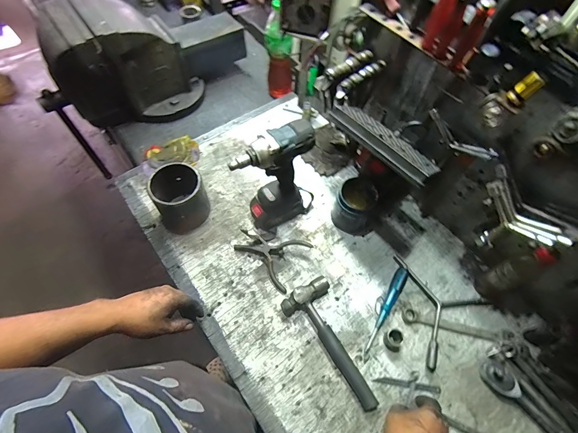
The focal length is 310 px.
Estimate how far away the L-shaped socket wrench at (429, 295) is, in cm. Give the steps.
Opposite edges: (396, 254), (431, 372)
True size across the line of sight ≈ 25.1 cm
Size in the image = √((431 - 396)² + (372 - 254)²) = 123 px
Depth = focal length · true size / size in the image = 310 · 25.1 / 123 = 63.3 cm
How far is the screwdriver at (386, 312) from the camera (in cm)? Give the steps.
Opposite edges: (405, 267), (362, 358)
True size across the line of sight ≈ 20.4 cm
Size in the image = √((405 - 362)² + (358 - 267)²) = 101 px
Depth = focal length · true size / size in the image = 310 · 20.4 / 101 = 62.6 cm
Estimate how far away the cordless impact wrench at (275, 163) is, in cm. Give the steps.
Opposite edges: (266, 130), (303, 213)
True size across the line of sight ≈ 19.0 cm
Size in the image = √((303 - 266)² + (213 - 130)²) = 91 px
Depth = focal length · true size / size in the image = 310 · 19.0 / 91 = 64.7 cm
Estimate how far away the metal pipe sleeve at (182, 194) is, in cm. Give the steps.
Opposite edges: (164, 164), (196, 228)
True size across the line of sight ≈ 16.0 cm
Size in the image = √((196 - 164)² + (228 - 164)²) = 72 px
Depth = focal length · true size / size in the image = 310 · 16.0 / 72 = 68.9 cm
